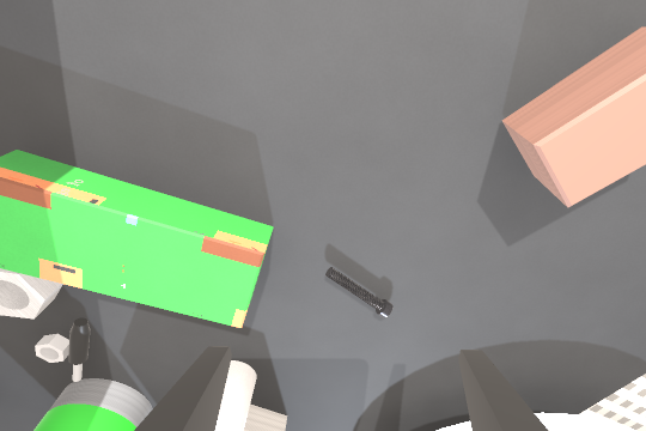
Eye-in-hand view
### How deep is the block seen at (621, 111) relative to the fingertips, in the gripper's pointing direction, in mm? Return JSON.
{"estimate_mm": 31}

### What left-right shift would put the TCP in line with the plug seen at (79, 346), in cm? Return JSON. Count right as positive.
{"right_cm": -13.1}

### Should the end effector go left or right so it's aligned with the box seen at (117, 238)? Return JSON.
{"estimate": "left"}

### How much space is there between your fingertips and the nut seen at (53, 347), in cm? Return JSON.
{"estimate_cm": 16.5}

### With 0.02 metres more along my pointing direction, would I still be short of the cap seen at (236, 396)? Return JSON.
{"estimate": true}

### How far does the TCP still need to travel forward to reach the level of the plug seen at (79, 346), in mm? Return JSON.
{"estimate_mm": 51}

